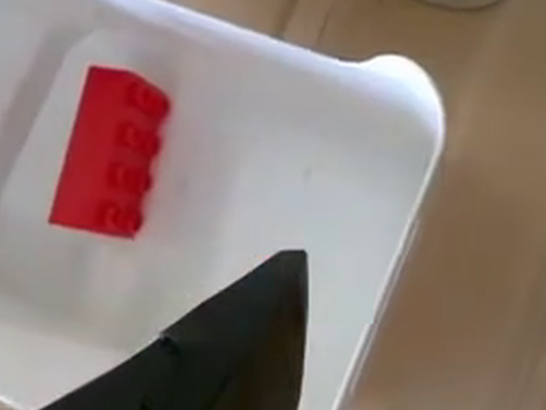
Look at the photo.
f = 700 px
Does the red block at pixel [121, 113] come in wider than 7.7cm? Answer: no
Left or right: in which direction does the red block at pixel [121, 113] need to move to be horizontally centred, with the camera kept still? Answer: right
